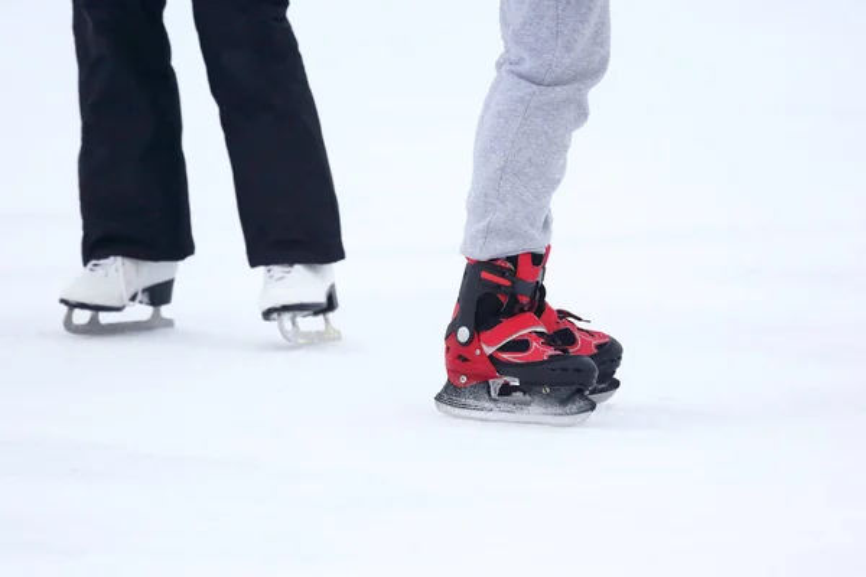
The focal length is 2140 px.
What's the distance to the black skate ankle cuff at column 481, row 287 from the camera position? Measure in metres. Answer: From where the picture was taken, the black skate ankle cuff at column 481, row 287 is about 3.61 m away.
What is the depth value of the white skate blade at column 513, row 416? Measure in metres. Answer: Measured from the camera, the white skate blade at column 513, row 416 is 3.60 m away.
How far is the red ice skate at column 510, row 351 from where the picture was taken? Measure in metres. Answer: The red ice skate at column 510, row 351 appears at a camera distance of 3.61 m.
Is the white skate boot at column 119, row 294 less than 10 m from the camera? (yes/no) Answer: yes
Please determine how far apart the white skate boot at column 119, row 294 and the black skate ankle cuff at column 481, row 287 are. Measure in metres. Answer: A string stretched from the white skate boot at column 119, row 294 to the black skate ankle cuff at column 481, row 287 would measure 1.23 m.
what is distance of the spot at pixel column 324, row 476 to the camera
Measure in metres. Answer: The distance between the lens and the spot at pixel column 324, row 476 is 3.23 m.
